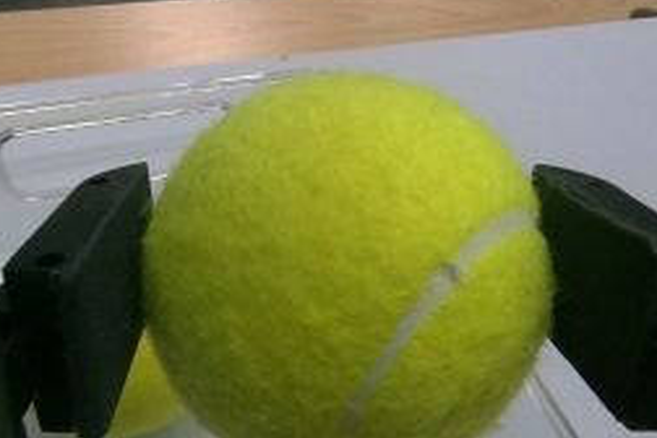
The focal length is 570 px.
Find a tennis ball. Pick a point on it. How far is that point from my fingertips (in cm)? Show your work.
Where the fingertips would meet: pixel (327, 228), depth ≈ 10.8 cm
Tennis ball: pixel (345, 275), depth ≈ 7.8 cm
Forward = object depth - fingertip depth = 7.8 - 10.8 = -3.0 cm
Right of the fingertips ≈ 0.1 cm
Down from the fingertips ≈ 0.8 cm
Distance = √(forward² + right² + down²) = √((-3.0)² + 0.1² + 0.8²) = 3.1 cm
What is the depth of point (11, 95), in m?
0.288
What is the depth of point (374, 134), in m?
0.084
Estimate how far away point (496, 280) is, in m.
0.083
